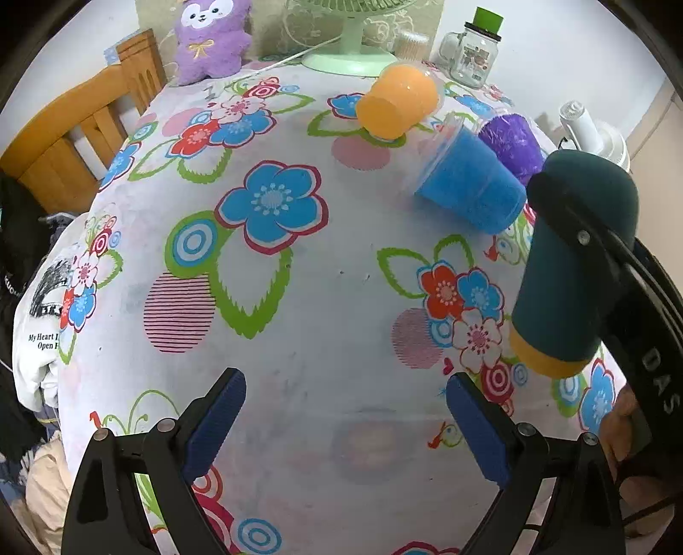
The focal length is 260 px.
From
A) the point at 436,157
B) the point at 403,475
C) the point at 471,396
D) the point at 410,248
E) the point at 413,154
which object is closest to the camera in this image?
the point at 471,396

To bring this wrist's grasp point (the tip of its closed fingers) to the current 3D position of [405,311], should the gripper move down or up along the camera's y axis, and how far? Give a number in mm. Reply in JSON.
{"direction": "up", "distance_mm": 25}

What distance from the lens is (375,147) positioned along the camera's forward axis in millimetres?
220

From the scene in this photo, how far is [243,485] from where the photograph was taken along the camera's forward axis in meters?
0.114

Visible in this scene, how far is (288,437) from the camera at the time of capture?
12.8 centimetres

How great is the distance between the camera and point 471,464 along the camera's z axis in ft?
0.415

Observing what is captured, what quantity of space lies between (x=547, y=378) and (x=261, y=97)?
0.423 metres

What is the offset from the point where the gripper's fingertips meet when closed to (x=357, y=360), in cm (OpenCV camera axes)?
(0.8, 0.2, 1.7)

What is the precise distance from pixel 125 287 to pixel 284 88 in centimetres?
31.1

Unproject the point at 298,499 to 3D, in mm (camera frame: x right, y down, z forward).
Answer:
(-26, 114, 114)

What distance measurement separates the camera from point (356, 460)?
0.126m

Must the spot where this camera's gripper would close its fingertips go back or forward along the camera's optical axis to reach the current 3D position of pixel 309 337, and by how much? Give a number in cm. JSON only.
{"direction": "forward", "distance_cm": 2.0}

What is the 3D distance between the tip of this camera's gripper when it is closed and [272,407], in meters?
0.048

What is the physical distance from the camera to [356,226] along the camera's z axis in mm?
182

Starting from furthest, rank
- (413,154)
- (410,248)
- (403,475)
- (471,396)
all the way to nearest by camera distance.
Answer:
(413,154), (410,248), (403,475), (471,396)

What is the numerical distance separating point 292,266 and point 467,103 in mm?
399

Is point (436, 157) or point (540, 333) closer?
point (540, 333)

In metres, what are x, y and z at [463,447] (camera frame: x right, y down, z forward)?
(0.074, 0.093, 0.131)

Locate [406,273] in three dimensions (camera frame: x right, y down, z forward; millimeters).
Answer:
(42, -16, 171)

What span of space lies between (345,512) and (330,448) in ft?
0.142

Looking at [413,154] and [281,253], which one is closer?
[281,253]

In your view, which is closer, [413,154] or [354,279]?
[354,279]

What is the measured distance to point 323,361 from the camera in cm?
14.6

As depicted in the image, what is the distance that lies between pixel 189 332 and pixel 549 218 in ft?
0.662

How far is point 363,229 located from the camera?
0.597ft

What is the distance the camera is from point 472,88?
0.345m

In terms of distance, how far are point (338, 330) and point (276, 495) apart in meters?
0.107
